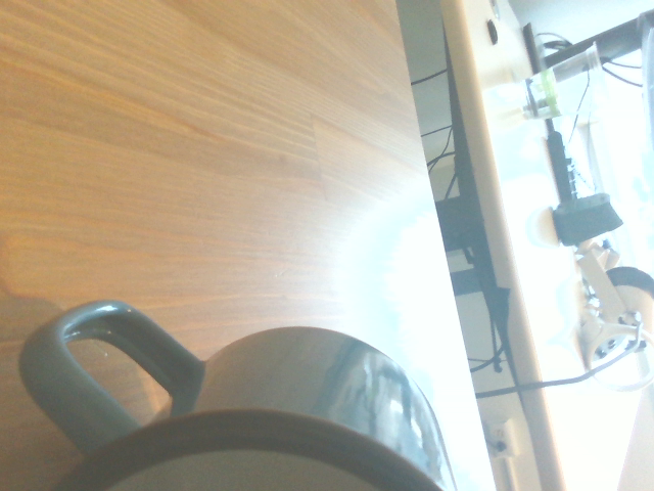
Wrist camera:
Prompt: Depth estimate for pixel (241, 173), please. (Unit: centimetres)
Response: 24.5 centimetres from the camera.

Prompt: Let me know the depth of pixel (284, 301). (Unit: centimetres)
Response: The depth is 25.2 centimetres.

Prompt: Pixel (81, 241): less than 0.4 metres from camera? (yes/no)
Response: yes

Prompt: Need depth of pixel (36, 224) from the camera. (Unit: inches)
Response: Roughly 6.2 inches.

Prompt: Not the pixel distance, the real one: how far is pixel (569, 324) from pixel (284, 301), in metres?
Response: 0.675 metres

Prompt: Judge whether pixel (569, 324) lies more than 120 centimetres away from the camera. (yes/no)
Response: no

